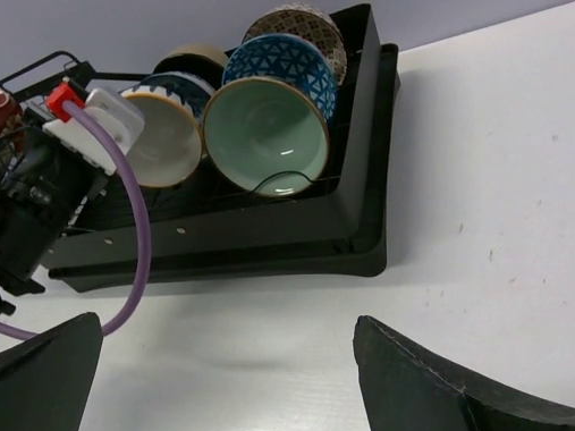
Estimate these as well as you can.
Query: Relative to where the hand is now, is the blue lattice bowl at x=281, y=62 left or right?
Result: right
Query: How far away does the mint-lined bowl at x=264, y=136 sit from the point where this was shot in mm?
Result: 433
Query: Ignoring left-right and up-down, how far ahead of the fingers along the gripper's pointing direction is the brown patterned bowl at x=294, y=24 in mm?
Result: 382
Query: how far do I still have to push forward to be even with the blue lattice bowl at x=281, y=62
Measure in mm.
Result: 332
